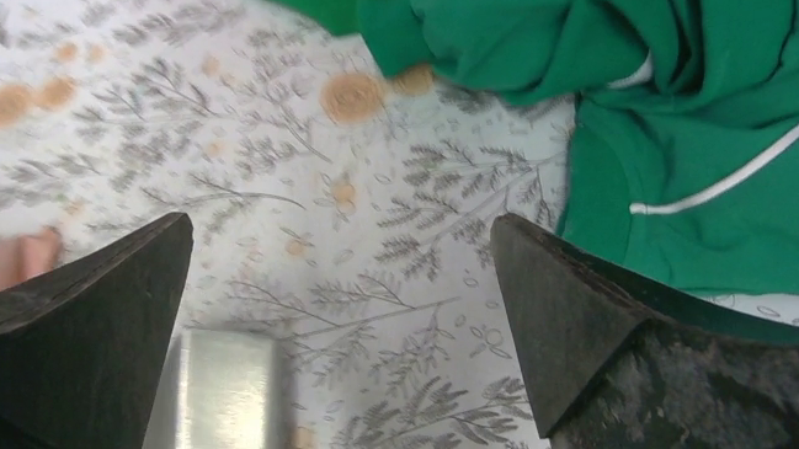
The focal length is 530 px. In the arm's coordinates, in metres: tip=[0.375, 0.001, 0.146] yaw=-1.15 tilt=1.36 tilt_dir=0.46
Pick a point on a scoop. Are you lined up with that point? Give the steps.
Scoop: at (217, 388)
Spot straight below the gripper: (395, 323)
Gap right in the image ≈ -0.082 m
Gap up in the image ≈ -0.031 m
Image right, in the arm's axes = (cos(yaw), sin(yaw)) = (cos(-1.15), sin(-1.15)) = (0.408, -0.913)
Image up, in the arm's axes = (-sin(yaw), cos(yaw)) = (0.913, 0.408)
Move = gap right · image right + gap up · image up = -0.082 · (0.408, -0.913) + (-0.031) · (0.913, 0.408) = (-0.062, 0.062) m
Goal = tip + move = (0.375, 0.001) + (-0.062, 0.062) = (0.313, 0.063) m
Length of the move = √((-0.062)² + 0.062²) = 0.088 m
Lined up (within 0.02 m)? 0.088 ≥ 0.02, so no
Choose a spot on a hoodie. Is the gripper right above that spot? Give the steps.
Hoodie: at (703, 43)
Spot straight below the gripper: (395, 323)
Gap right in the image ≈ 0.147 m
Gap up in the image ≈ 0.096 m
Image right, in the arm's axes = (cos(yaw), sin(yaw)) = (cos(-1.15), sin(-1.15)) = (0.408, -0.913)
Image up, in the arm's axes = (-sin(yaw), cos(yaw)) = (0.913, 0.408)
Move = gap right · image right + gap up · image up = 0.147 · (0.408, -0.913) + 0.096 · (0.913, 0.408) = (0.148, -0.095) m
Goal = tip + move = (0.375, 0.001) + (0.148, -0.095) = (0.523, -0.094) m
Length of the move = √(0.148² + (-0.095)²) = 0.176 m
Lined up (within 0.02 m)? 0.176 ≥ 0.02, so no
